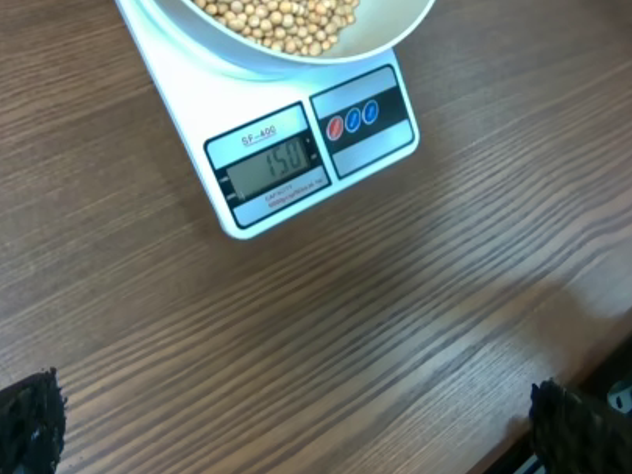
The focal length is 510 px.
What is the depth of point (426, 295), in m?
0.37
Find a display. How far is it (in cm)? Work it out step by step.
Position in the image: (280, 162)
Opposite edges: (232, 186), (305, 151)
Span in pixels = √((305 - 232)² + (186 - 151)²) = 81 px
Actual span ≈ 5.0 cm
Distance from the camera = focal length × actual span / span in pixels = 510 × 5.0 / 81 = 31.5 cm
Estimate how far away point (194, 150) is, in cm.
27.9
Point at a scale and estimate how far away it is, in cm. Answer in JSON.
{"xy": [289, 133], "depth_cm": 30.3}
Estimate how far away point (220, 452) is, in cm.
30.3
